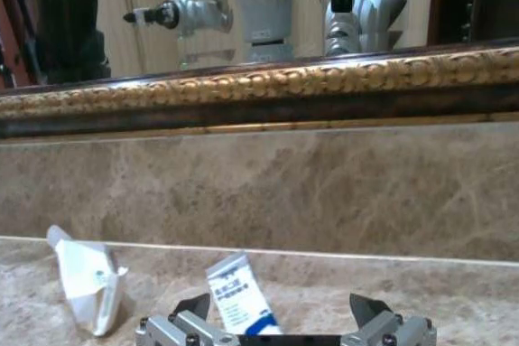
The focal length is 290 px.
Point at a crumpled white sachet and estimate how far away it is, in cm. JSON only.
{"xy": [89, 276], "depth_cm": 34.6}
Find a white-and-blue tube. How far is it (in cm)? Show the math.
Position in the image: (238, 302)
Edges: (219, 311), (260, 292)
Span in pixels = sqrt((260 - 219)**2 + (311 - 292)**2) = 45 px
Real span ~ 4.9 cm
Depth = focal length * real span / span in pixels = 290 * 4.9 / 45 = 31.6 cm
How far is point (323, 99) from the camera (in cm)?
31.1
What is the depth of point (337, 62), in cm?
29.2
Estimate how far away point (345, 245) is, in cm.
36.9
